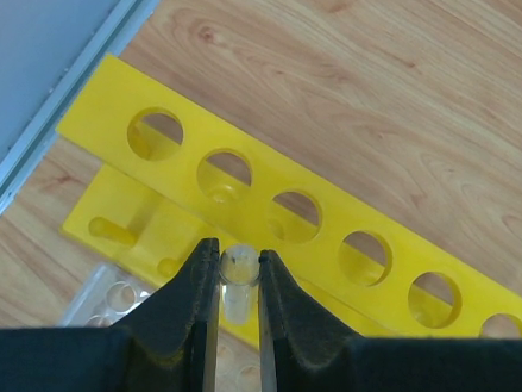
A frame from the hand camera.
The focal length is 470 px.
In this photo, of the yellow holed tube rack at pixel 330,256 and the spot at pixel 72,260, the more distant one is the spot at pixel 72,260.
In this photo, of the spot at pixel 174,43 and the spot at pixel 176,161, the more distant one is the spot at pixel 174,43.
In this photo, of the spot at pixel 89,258 and the spot at pixel 157,107, the more distant one is the spot at pixel 89,258.
In this photo, of the spot at pixel 288,33 and the spot at pixel 332,235, the more distant one is the spot at pixel 288,33.
The direct distance between the yellow holed tube rack at pixel 330,256 and the spot at pixel 174,43 works out to 17.6 cm.
